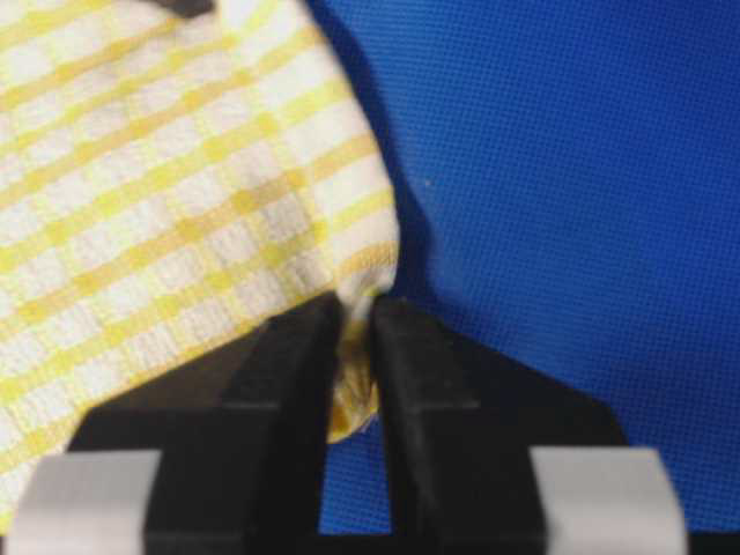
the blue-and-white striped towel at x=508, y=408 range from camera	No blue-and-white striped towel visible
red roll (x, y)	Not in this picture
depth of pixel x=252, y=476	8.0 centimetres
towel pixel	x=150, y=186
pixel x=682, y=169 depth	17.2 centimetres
